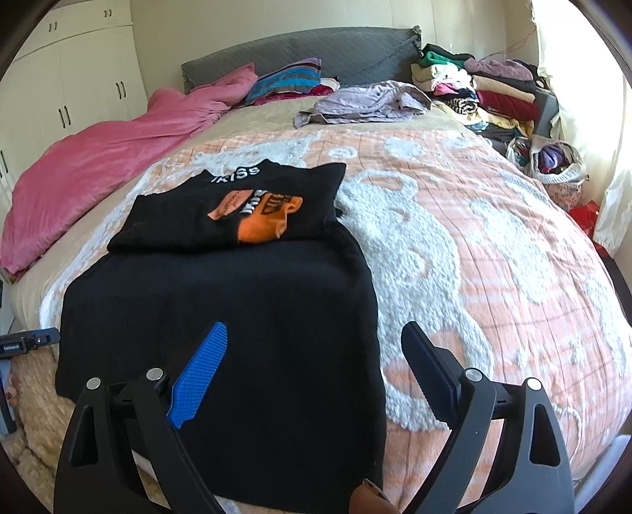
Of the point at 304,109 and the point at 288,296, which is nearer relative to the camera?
the point at 288,296

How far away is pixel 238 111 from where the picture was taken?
136.7cm

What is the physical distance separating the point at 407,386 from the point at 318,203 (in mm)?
223

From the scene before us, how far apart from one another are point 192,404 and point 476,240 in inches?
11.14

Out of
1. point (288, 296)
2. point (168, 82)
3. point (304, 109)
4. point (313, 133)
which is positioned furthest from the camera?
point (168, 82)

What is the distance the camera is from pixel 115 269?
25.5 cm

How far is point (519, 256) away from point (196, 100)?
162.9cm

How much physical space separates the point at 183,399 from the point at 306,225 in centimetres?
22.7

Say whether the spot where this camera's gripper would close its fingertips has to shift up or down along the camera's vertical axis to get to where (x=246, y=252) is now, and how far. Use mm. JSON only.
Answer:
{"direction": "up", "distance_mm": 44}

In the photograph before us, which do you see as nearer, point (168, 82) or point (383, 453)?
point (383, 453)

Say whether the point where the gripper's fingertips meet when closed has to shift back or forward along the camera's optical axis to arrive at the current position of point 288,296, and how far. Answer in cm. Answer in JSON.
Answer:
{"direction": "forward", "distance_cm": 5.6}

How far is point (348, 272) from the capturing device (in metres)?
0.198

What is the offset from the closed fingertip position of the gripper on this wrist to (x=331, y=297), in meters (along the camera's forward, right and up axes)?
(0.049, 0.012, 0.008)

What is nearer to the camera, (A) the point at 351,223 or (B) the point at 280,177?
(A) the point at 351,223

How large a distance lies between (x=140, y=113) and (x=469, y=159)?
3122mm

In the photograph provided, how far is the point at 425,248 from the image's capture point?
222mm

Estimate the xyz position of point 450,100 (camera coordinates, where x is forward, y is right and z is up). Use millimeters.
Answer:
(1101, 858, 998)

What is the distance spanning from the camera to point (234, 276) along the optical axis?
0.205m

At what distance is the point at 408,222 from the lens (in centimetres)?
26.6

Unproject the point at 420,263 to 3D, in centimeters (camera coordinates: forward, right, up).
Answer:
(21.0, 9.8, -0.4)

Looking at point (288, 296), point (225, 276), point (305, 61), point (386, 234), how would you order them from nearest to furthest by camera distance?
1. point (288, 296)
2. point (225, 276)
3. point (386, 234)
4. point (305, 61)

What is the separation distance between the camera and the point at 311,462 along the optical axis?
11.2 cm

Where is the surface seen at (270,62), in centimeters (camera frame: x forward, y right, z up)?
(152.3, -37.2, 165.4)

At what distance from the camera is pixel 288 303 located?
18.2cm

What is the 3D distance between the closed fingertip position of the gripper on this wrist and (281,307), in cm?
5.9

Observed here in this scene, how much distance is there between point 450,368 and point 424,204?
0.270 metres

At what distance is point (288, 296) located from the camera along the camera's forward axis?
18.5 cm
